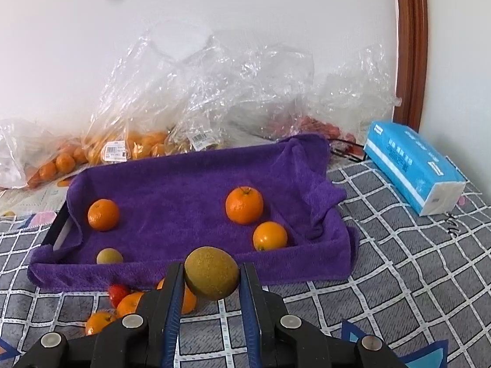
If someone who confuses left with right were asked to point at the object on the left here, which would they point at, the blue boxy tissue pack or the big orange seen at <244, 201>? the blue boxy tissue pack
Pushing the blue boxy tissue pack rightward: does that bring it nearer the image centre? no
